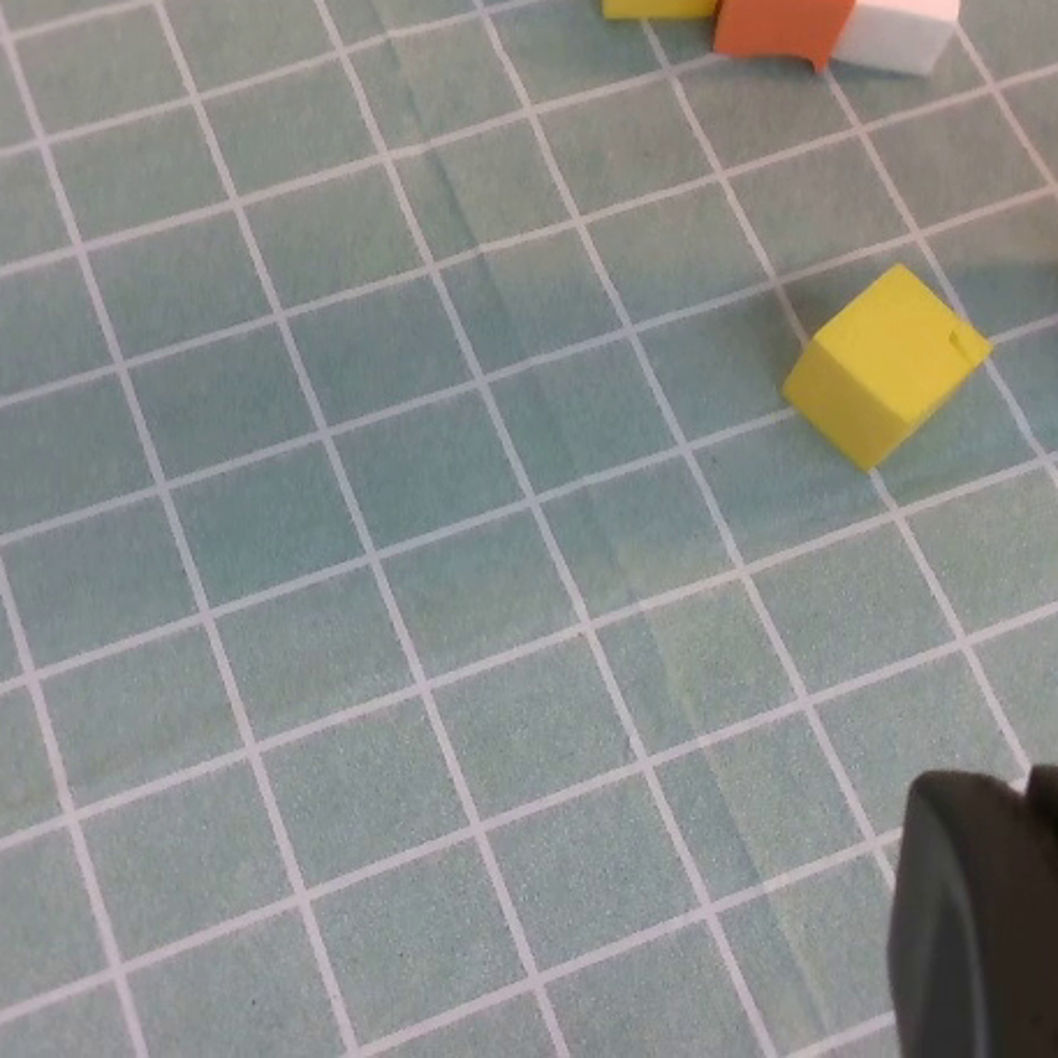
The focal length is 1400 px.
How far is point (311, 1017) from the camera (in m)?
0.347
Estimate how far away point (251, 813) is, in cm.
36.4
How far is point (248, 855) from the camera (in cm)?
36.0
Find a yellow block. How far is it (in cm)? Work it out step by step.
Location: (894, 353)
Edge pixels: (819, 430), (943, 306)
Span in pixels = sqrt((943 - 819)^2 + (430 - 306)^2) = 175 px
True span ≈ 4.7 cm
Depth = focal length * true span / span in pixels = 1400 * 4.7 / 175 = 37.6 cm
